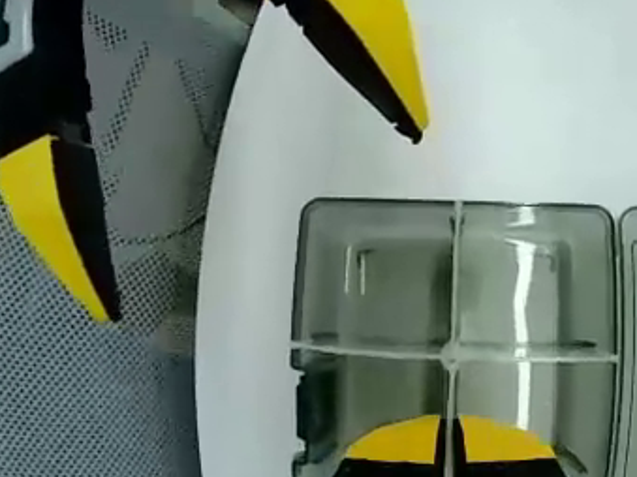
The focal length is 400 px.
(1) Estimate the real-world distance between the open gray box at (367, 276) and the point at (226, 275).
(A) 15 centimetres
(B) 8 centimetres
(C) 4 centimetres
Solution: B
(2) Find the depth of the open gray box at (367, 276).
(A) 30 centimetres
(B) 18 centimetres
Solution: B
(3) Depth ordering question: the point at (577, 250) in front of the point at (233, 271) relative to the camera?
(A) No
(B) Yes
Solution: B
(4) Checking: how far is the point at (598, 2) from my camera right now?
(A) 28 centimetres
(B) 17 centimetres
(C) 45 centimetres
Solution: B
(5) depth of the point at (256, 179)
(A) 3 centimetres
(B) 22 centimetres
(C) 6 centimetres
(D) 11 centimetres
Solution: B
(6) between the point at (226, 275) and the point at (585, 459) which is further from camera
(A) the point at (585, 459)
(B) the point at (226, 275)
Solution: B
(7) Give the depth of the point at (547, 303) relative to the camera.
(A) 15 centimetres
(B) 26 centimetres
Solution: A
